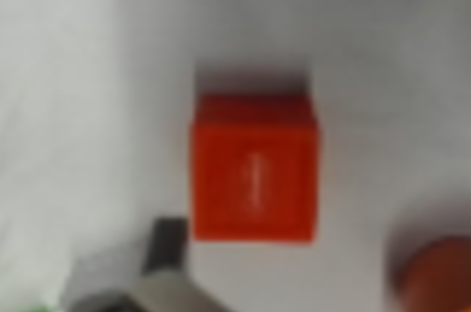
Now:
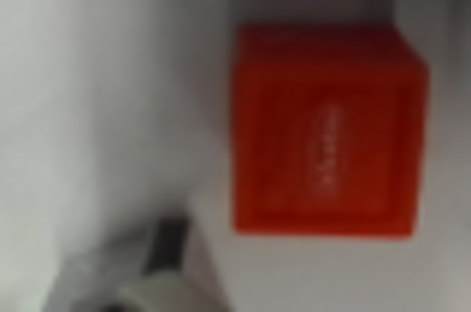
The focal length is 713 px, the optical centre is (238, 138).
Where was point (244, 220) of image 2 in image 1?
[200, 231]
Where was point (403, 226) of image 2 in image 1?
[307, 236]
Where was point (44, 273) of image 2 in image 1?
[60, 271]
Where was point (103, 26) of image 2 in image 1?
[105, 95]
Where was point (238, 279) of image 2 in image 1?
[202, 276]
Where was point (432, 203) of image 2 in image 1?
[341, 220]
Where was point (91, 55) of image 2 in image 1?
[96, 115]
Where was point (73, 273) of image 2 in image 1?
[82, 270]
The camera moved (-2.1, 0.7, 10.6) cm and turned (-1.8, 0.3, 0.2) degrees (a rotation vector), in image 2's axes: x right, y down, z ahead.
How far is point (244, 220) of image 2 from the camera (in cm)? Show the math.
Match in image 1: (200, 231)
Lens distortion: small
Without the rotation = (200, 231) rotated by (1.8, -0.3, -0.2) degrees = (197, 208)
Parallax in x = 197 - 244 = -47 px
Pixels from centre = 197 - 238 = -41 px
Depth = (focal length * move right - pixels from centre * move ahead) / parallax = (713 * (-2.1) - (-41) * 10.6) / (-47) = (-1497.3 - (-434.6)) / (-47) = -1062.7 / (-47) = 22.6 cm
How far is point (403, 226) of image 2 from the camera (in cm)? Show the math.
Match in image 1: (307, 236)
Lens distortion: small
Without the rotation = (307, 236) rotated by (1.8, -0.3, -0.2) degrees = (303, 213)
Parallax in x = 303 - 403 = -100 px
Pixels from centre = 303 - 238 = 65 px
Depth = (focal length * move right - pixels from centre * move ahead) / parallax = (713 * (-2.1) - 65 * 10.6) / (-100) = (-1497.3 - 689) / (-100) = -2186.3 / (-100) = 21.9 cm
